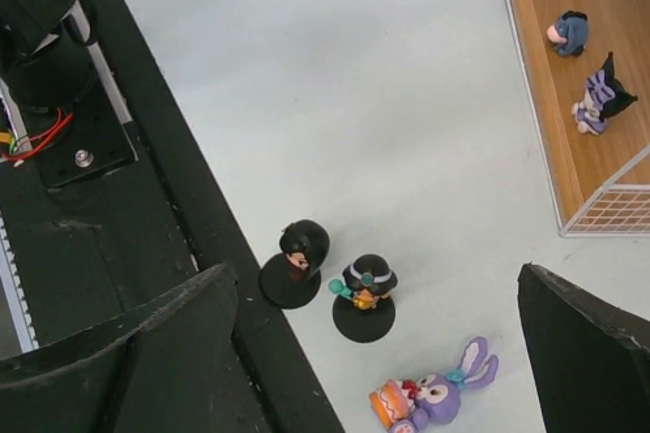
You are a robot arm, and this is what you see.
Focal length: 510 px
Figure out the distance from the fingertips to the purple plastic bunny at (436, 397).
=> Right now, the purple plastic bunny at (436, 397) is 209 millimetres from the gripper tips.
